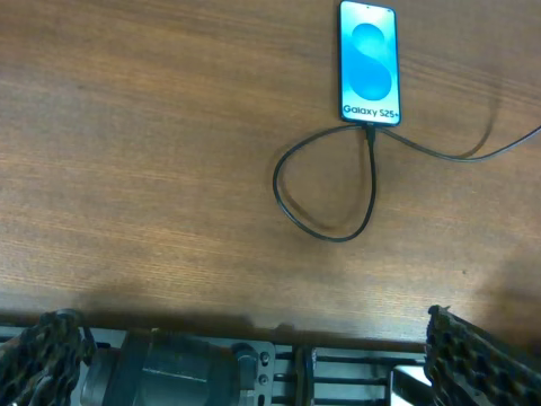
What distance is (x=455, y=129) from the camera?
1.542 ft

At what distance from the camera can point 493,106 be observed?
1.611 feet

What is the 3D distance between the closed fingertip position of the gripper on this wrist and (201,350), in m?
0.139

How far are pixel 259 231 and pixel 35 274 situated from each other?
21.6cm

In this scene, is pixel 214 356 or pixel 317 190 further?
pixel 317 190

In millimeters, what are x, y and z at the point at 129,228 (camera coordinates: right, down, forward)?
(-139, 25, 354)

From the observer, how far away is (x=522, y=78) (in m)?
0.511

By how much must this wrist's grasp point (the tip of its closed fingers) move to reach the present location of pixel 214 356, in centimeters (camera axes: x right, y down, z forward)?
(-2.9, 5.8, 12.2)

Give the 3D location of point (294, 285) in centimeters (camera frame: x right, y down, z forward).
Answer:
(2.5, 8.7, 38.7)

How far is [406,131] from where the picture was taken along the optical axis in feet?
1.479

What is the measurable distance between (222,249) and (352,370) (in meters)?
0.181

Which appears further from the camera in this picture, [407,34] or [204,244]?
[407,34]

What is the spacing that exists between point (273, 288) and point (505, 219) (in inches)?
12.30

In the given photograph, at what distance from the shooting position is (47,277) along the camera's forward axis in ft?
1.079

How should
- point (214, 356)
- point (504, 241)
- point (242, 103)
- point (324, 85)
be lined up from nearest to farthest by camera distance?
point (214, 356), point (242, 103), point (324, 85), point (504, 241)

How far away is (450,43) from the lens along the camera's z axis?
49.0 cm

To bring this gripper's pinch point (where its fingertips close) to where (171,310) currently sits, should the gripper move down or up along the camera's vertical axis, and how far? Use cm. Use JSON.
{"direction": "down", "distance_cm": 7.1}

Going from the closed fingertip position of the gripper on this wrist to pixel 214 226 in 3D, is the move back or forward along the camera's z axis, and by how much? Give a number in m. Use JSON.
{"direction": "forward", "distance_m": 0.280}

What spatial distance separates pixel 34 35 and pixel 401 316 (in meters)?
0.489

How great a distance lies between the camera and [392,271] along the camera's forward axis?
1.371 feet

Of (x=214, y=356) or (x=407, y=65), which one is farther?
(x=407, y=65)

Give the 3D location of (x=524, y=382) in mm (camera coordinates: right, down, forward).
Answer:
(46, 33, 68)

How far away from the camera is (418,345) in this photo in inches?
16.22

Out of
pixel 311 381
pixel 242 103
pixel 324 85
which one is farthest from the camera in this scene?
pixel 324 85

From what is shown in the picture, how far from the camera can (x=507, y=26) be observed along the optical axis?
52.1 cm

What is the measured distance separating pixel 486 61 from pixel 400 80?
0.460 ft

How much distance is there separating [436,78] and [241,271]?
1.144 ft
